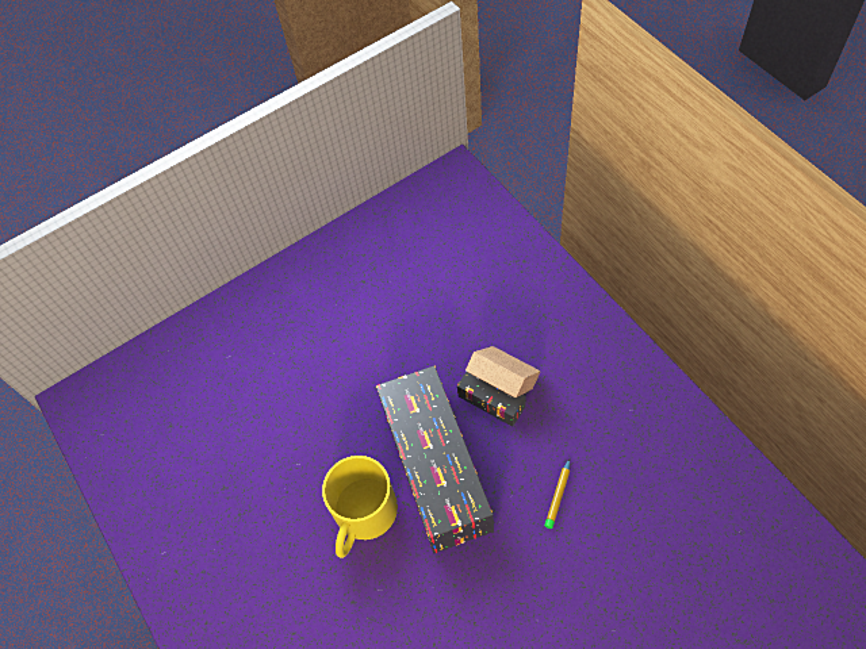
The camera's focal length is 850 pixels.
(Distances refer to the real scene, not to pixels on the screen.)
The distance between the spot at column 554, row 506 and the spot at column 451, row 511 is 0.15 meters.
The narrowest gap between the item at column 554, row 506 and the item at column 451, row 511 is 0.07 meters.
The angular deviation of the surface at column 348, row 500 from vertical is 90°.
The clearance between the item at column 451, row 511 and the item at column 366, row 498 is 0.02 meters.
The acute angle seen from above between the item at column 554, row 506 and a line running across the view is 70°.
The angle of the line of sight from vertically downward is 30°.
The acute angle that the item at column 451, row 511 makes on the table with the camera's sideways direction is 71°.
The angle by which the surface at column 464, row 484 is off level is 0°.
